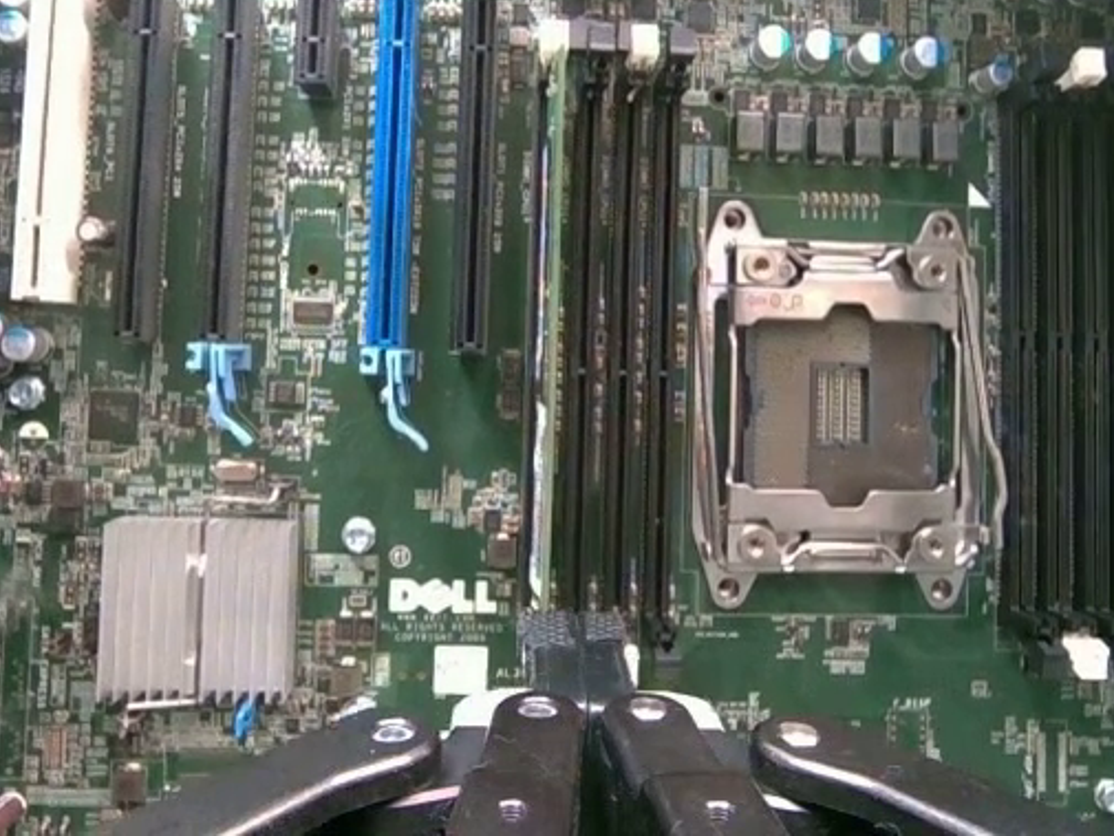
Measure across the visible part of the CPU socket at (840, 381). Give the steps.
True size ~ 8.4 cm
Edges: (840, 243), (840, 572)
Size in the image = 572 - 243 = 329 px
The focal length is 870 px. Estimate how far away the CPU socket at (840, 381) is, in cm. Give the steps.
Distance = focal length * true size / size in the image = 870 * 8.4 / 329 = 22.2 cm
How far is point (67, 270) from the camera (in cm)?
20.7
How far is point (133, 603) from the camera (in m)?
0.20
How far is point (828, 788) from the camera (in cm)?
8.0
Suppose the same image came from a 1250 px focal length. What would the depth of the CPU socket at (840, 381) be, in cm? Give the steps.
Distance = focal length * true size / size in the image = 1250 * 8.4 / 329 = 31.9 cm
